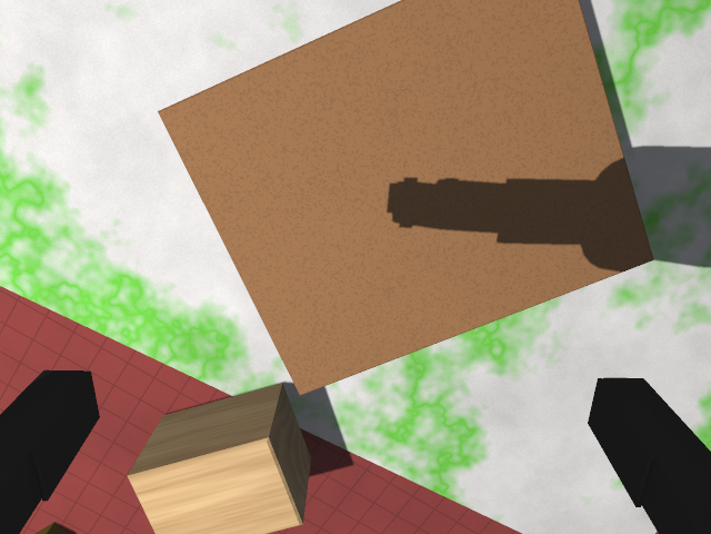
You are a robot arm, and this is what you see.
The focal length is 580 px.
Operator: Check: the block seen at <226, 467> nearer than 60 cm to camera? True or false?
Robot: true
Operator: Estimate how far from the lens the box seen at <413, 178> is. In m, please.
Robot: Estimated at 0.27 m.
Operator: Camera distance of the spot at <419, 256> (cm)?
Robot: About 28 cm.
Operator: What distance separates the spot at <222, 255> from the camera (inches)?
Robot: Approximately 12 in.
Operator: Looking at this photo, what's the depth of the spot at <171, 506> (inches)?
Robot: 11 in, roughly.
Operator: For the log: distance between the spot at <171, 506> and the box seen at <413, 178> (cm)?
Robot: That's roughly 20 cm.
